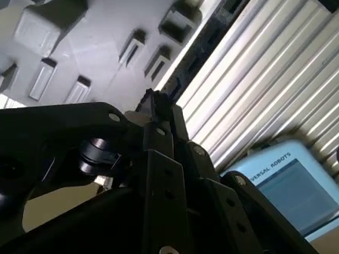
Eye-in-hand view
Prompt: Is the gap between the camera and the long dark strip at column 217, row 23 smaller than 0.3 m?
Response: Yes

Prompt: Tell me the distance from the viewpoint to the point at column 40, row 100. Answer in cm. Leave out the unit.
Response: 38.2

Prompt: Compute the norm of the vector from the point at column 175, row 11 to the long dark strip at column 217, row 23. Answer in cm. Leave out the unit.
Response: 18.0

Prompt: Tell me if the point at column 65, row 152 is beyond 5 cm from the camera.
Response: Yes

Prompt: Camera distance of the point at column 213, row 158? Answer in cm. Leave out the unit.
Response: 46.0

